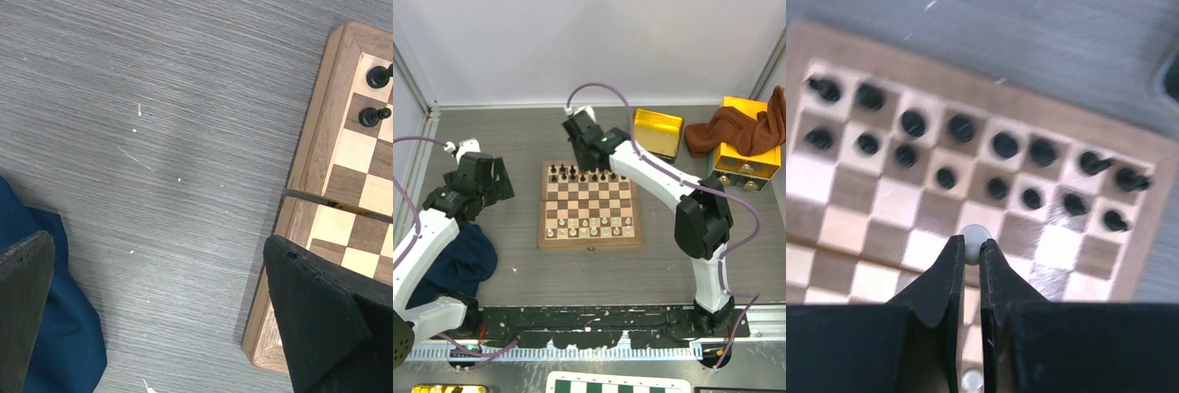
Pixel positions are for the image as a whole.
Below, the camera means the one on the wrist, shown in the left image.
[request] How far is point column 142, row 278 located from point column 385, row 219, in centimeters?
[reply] Roughly 21.1cm in a straight line.
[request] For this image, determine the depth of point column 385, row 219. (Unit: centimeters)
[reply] Approximately 31.1cm.
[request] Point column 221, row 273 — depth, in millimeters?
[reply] The camera is 311mm from point column 221, row 273.
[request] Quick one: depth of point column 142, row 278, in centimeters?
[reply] 29.9cm from the camera.
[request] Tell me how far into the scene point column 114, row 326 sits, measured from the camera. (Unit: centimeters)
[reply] Somewhere near 29.7cm.
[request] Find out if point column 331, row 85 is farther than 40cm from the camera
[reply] No.
